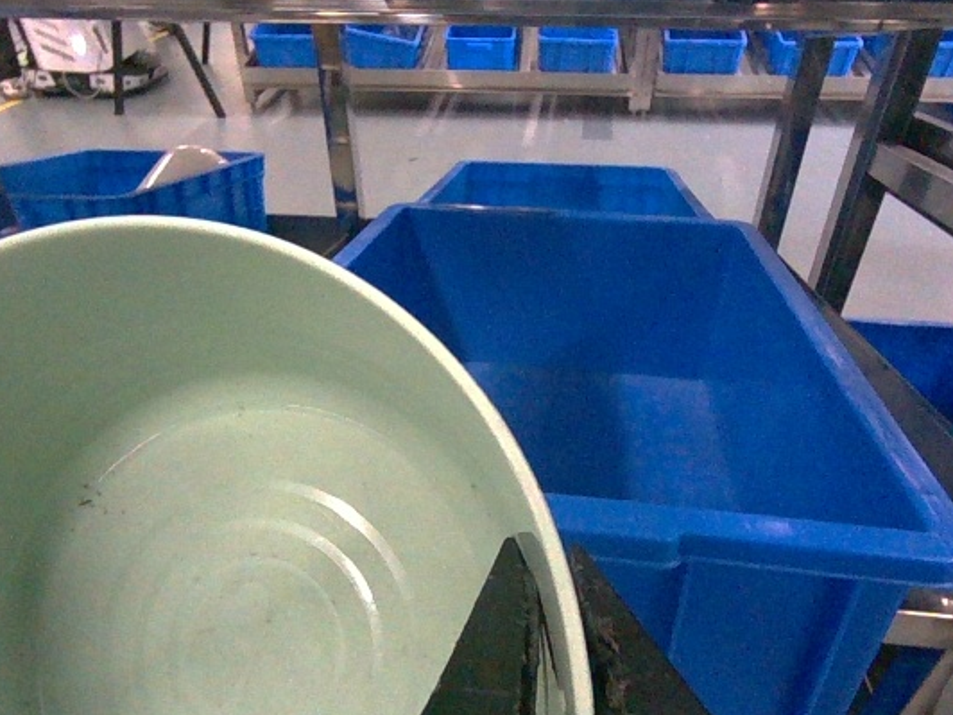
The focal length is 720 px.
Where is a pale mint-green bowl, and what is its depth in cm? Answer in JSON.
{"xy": [206, 500], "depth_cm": 12.1}
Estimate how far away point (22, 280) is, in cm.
9.2
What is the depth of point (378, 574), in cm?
11.5
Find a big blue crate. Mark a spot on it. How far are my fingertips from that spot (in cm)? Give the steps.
Where the fingertips would meet: at (543, 562), depth ≈ 10.1 cm
Big blue crate: at (477, 183), depth ≈ 111.5 cm
Ahead = object depth − fingertip depth = 111.5 − 10.1 = 101.4 cm
Right of the fingertips ≈ -1.2 cm
Down from the fingertips ≈ -35.9 cm
Total distance = √(ahead² + right² + down²) = √(101.4² + (-1.2)² + (-35.9)²) = 107.6 cm
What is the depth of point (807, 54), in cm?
95.0
